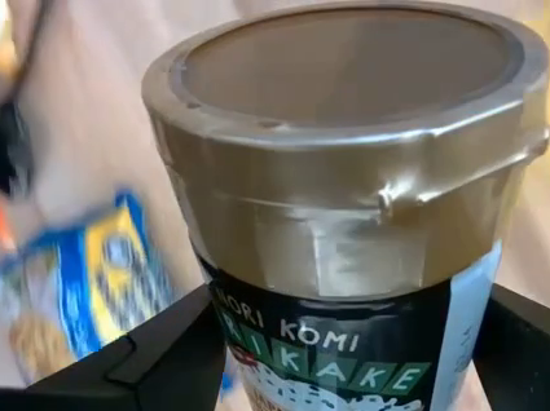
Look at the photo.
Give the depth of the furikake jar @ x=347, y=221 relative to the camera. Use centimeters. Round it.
Looks like 5 centimetres.

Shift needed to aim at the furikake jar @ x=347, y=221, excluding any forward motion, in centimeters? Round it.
It needs 1 centimetre to the left and 4 centimetres up.

